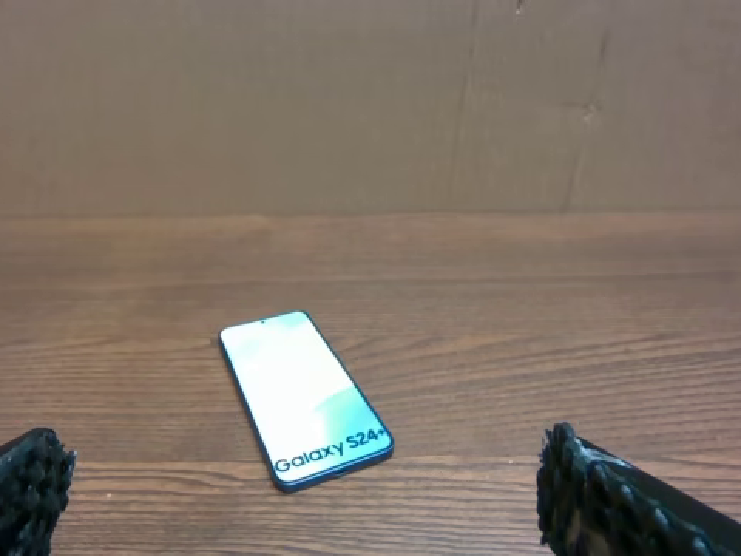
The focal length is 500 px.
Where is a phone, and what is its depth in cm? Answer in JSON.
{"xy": [324, 434], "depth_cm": 30.5}
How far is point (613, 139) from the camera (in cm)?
58.2
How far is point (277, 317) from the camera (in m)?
0.41
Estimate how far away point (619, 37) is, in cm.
53.1
